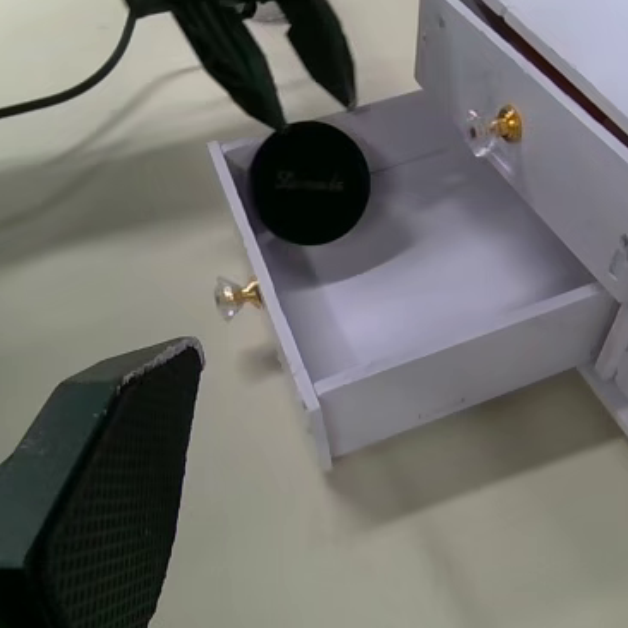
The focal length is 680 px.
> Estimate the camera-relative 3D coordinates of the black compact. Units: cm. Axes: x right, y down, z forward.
(-2.8, -5.2, 28.7)
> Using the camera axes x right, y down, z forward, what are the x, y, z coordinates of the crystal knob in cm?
(-5.8, 0.0, 27.2)
